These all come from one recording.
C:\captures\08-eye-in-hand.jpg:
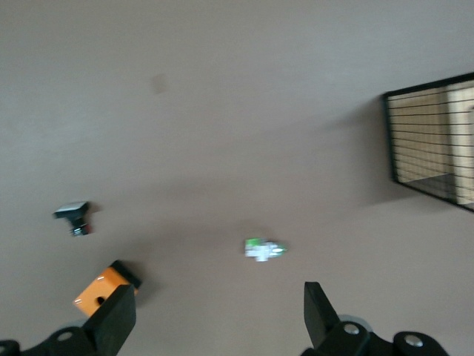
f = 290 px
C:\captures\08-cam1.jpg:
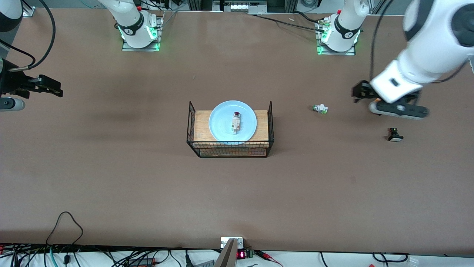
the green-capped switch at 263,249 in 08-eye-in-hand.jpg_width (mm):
41
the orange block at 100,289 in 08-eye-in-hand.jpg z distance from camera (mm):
503
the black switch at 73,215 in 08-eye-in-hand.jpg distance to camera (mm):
508
